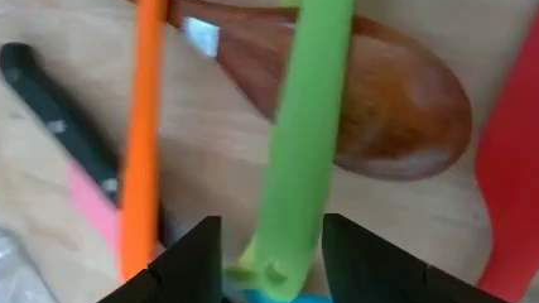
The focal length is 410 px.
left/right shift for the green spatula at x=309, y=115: Right: 0.010 m
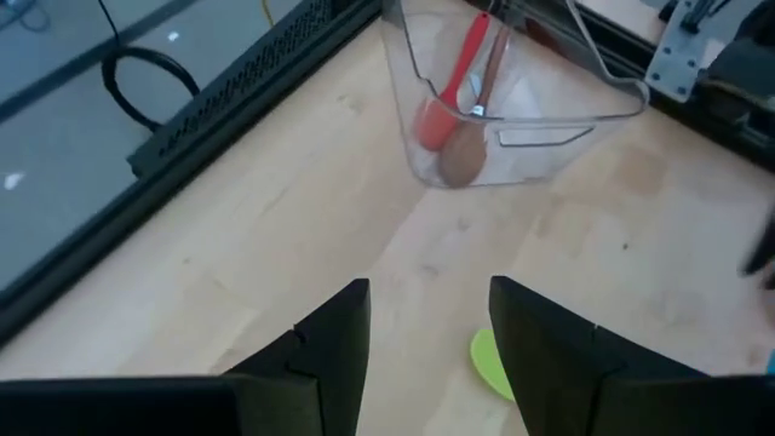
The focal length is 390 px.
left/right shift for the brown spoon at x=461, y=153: Right: 0.048 m
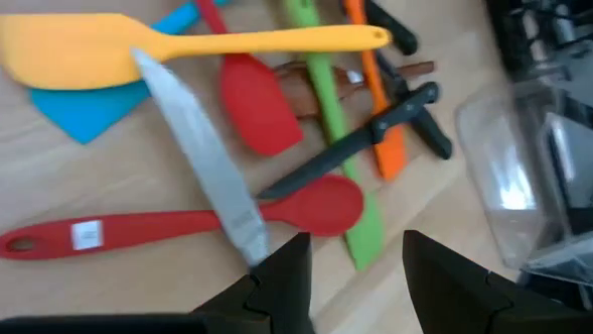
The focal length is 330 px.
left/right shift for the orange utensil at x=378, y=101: Right: 0.033 m
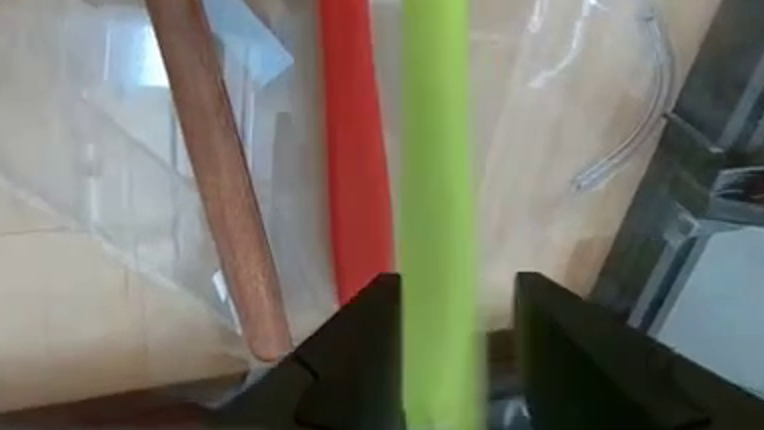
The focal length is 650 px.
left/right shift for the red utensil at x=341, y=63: Left: 0.022 m
